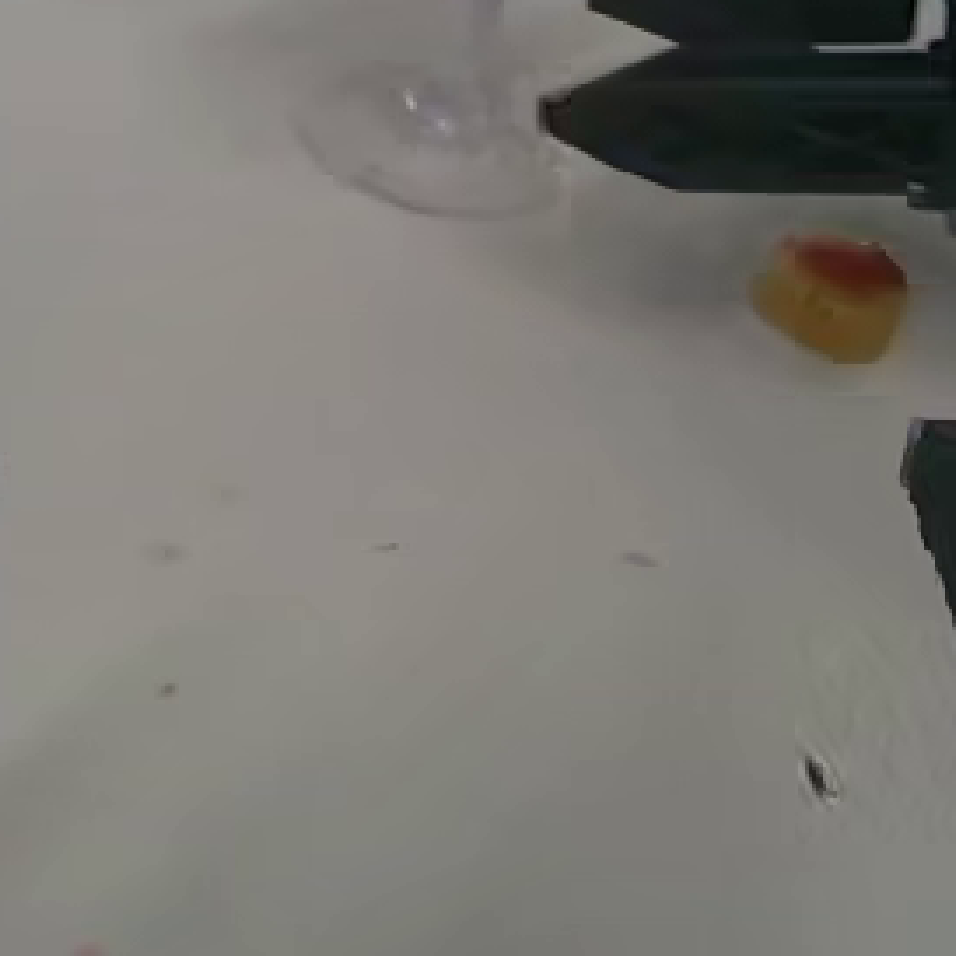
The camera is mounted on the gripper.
the small yellow cap real width (cm) = 3.1
